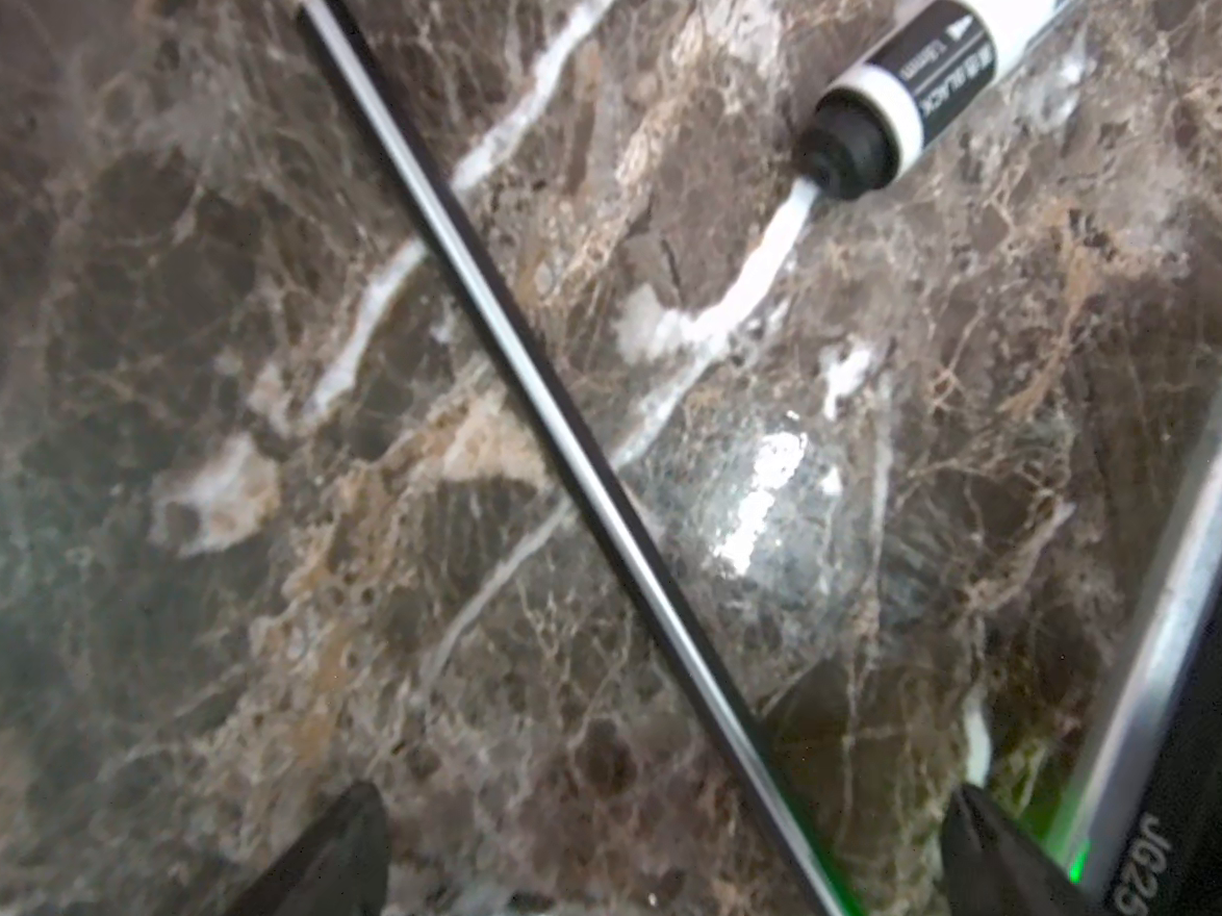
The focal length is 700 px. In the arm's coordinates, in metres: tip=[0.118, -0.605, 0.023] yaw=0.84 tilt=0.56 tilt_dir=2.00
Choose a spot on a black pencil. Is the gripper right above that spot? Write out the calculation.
Black pencil: pixel (551, 407)
Going straight down, the gripper lands at: (644, 785)
Gap right in the picture ≈ -0.014 m
Gap up in the picture ≈ 0.053 m
Picture right, in the arm's axes = (cos(yaw), sin(yaw)) = (cos(0.84), sin(0.84)) = (0.667, 0.745)
Picture up, in the arm's axes = (-sin(yaw), cos(yaw)) = (-0.745, 0.667)
Move = gap right × picture right + gap up × picture up = -0.014 × (0.667, 0.745) + 0.053 × (-0.745, 0.667) = (-0.049, 0.025) m
New position = tip + move = (0.118, -0.605) + (-0.049, 0.025) = (0.069, -0.580) m
Length of the move = √((-0.049)² + 0.025²) = 0.055 m
Lined up (within 0.02 m)? 0.055 ≥ 0.02, so no
